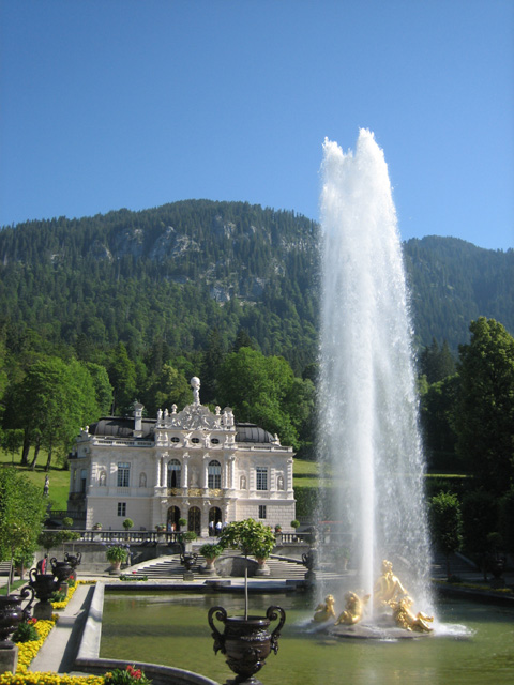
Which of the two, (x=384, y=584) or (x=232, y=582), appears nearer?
(x=384, y=584)

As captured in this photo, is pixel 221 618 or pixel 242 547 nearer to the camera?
pixel 221 618

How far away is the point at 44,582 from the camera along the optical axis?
1942 cm

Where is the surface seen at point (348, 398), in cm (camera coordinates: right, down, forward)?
(314, 193, 2305)

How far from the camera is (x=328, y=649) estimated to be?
17.6 meters

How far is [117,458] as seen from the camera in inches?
2243

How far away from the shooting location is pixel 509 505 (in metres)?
33.8

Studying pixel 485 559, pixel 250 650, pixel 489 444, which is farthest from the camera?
pixel 489 444

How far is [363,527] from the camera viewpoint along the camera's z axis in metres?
21.0

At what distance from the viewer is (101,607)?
23938 mm

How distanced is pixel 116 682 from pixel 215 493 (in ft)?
154

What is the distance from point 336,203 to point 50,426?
59.5 meters

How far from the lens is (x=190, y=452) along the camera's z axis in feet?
191

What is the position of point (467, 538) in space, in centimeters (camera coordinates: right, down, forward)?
(1137, 1062, 3634)

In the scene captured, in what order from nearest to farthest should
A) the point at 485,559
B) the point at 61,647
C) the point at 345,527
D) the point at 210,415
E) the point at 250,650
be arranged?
the point at 250,650 → the point at 61,647 → the point at 345,527 → the point at 485,559 → the point at 210,415

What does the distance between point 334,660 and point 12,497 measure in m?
16.7

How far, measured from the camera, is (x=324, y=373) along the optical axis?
25156mm

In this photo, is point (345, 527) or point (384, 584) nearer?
point (384, 584)

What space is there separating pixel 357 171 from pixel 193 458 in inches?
1474

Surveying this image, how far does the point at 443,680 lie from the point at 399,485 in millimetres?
10980

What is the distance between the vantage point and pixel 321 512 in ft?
211

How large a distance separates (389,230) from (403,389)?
6140 mm

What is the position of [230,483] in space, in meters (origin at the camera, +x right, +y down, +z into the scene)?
(-2.27, 12.19, 58.22)
